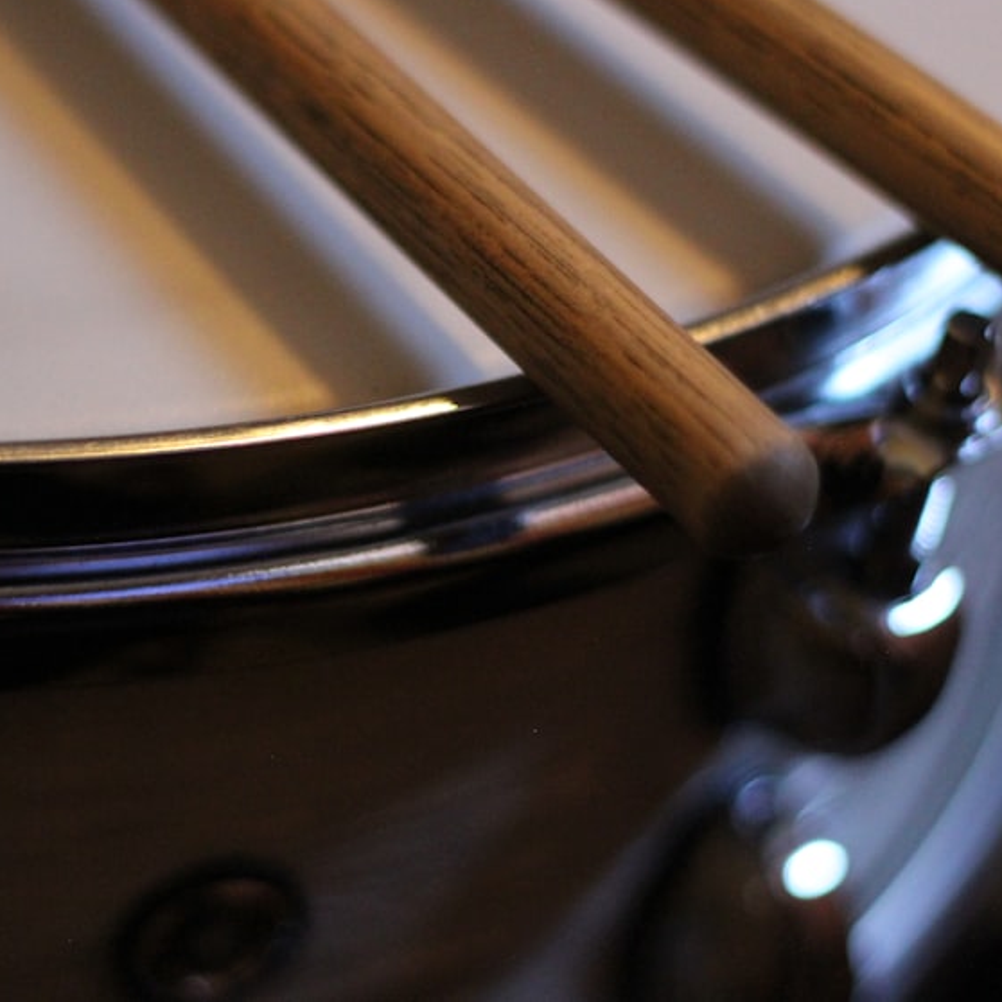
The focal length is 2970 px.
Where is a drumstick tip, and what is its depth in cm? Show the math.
Position in the image: (762, 498)
Edge pixels: (713, 552), (808, 448)
Apparent size = √((808 - 713)² + (552 - 448)²) = 141 px
Physical size ≈ 1.3 cm
Distance from the camera = focal length × physical size / apparent size = 2970 × 1.3 / 141 = 27.4 cm
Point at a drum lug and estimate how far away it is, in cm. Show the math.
Position in the image: (864, 568)
Edge pixels: (785, 733), (986, 320)
Apparent size = √((986 - 785)² + (733 - 320)²) = 459 px
Physical size ≈ 5.6 cm
Distance from the camera = focal length × physical size / apparent size = 2970 × 5.6 / 459 = 36.2 cm
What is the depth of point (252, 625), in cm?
32.3
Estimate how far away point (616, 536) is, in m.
0.336
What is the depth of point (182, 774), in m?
0.339
